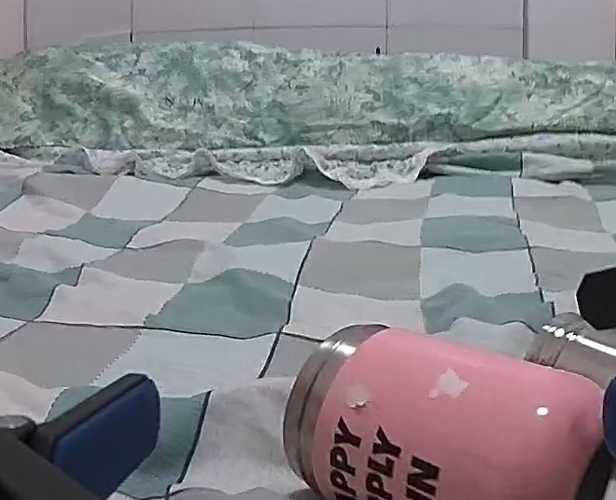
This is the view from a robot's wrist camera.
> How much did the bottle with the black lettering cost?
Can't tell from the photo.
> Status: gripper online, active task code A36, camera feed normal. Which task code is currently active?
The active task code is A36.
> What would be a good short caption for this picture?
Tipped-over bottle on a checked bedspread
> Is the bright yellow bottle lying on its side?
The bottle is lying on its side, but it's pink rather than yellow.
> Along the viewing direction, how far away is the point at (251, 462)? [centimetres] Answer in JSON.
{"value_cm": 30.2}
